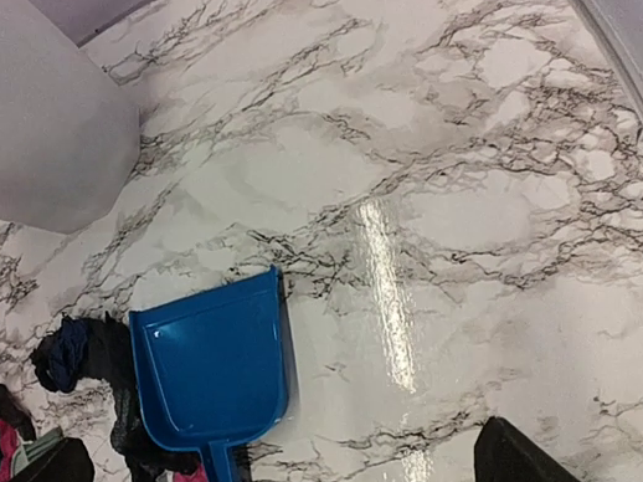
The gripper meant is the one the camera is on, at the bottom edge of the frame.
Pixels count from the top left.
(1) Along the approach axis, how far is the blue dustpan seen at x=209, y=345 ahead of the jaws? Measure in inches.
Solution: Close to 7 in.
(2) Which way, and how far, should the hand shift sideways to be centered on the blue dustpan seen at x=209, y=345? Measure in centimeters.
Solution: Roughly 4 cm left for the blue dustpan seen at x=209, y=345.
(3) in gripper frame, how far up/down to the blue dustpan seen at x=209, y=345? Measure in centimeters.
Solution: The up/down offset of the blue dustpan seen at x=209, y=345 from the tool axis, in the gripper frame, is 11 cm down.
